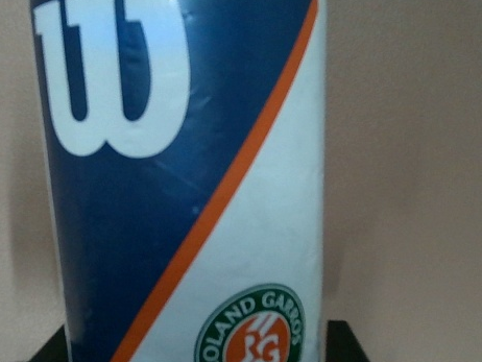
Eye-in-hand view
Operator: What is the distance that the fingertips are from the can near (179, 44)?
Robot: Roughly 5.0 inches.
